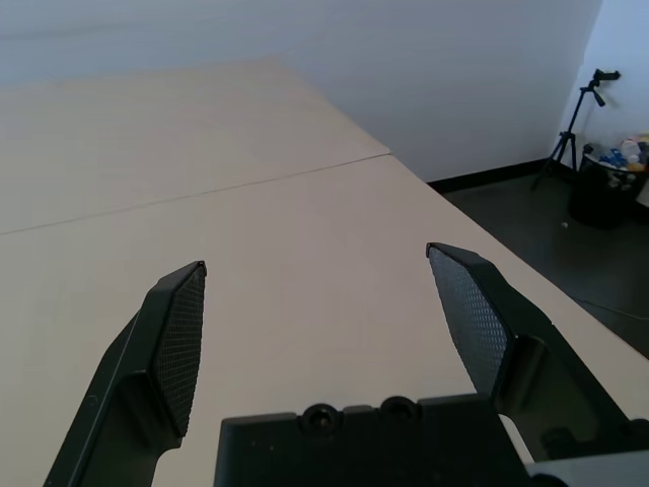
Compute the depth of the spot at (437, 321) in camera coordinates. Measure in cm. Around 29.9cm.
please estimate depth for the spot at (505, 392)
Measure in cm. Around 9.0cm.
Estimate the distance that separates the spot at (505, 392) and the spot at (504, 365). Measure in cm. Around 0.8cm.
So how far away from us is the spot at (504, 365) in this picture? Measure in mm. Around 86mm.
